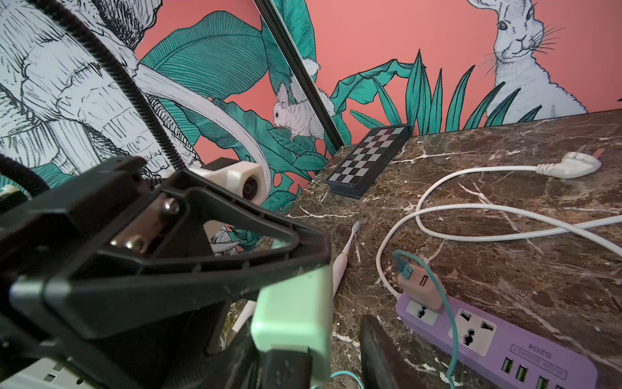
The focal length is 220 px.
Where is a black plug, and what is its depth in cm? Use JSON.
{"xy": [286, 367], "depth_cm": 6.4}
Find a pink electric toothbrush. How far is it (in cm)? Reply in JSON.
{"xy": [339, 266], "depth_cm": 39.5}
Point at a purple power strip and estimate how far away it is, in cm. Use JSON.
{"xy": [487, 340], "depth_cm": 21.2}
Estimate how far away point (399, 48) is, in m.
0.492
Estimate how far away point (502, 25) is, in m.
0.366
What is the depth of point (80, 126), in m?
0.455
